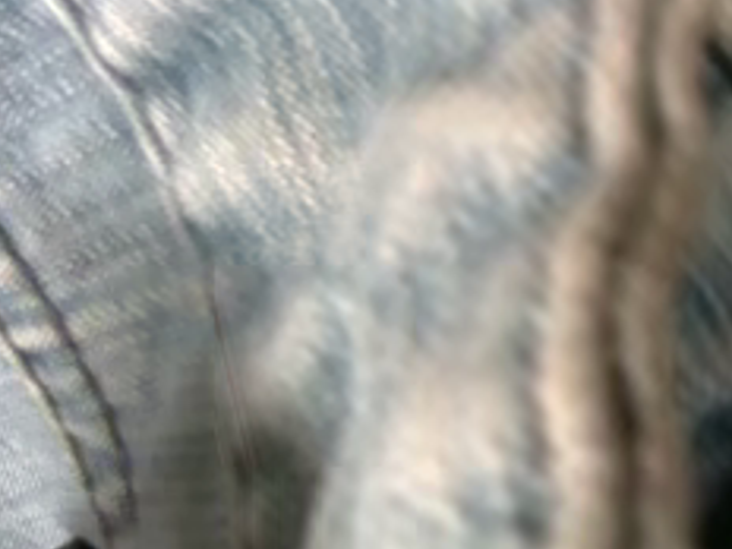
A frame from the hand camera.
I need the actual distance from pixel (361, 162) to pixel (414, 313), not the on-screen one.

1.5 cm

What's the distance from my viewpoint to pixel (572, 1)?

8.1 cm

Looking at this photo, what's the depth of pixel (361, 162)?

9.2 cm

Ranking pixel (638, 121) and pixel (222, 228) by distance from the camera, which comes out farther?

pixel (222, 228)

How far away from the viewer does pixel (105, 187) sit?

10.4 cm

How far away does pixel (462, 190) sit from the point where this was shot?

8.5 cm

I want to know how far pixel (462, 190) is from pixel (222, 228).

2.6 cm

